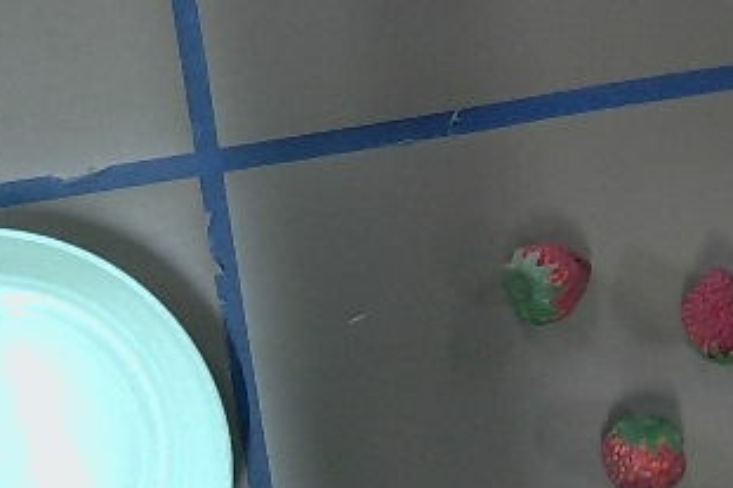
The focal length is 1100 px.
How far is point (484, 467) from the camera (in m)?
0.466
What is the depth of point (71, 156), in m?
0.444
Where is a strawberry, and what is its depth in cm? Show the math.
Pixel: (639, 446)
Opposite edges: (602, 458), (684, 458)
Span in the image = 684 - 602 = 82 px
Actual span ≈ 3.1 cm
Depth = focal length × actual span / span in the image = 1100 × 3.1 / 82 = 41.6 cm
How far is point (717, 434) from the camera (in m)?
0.462
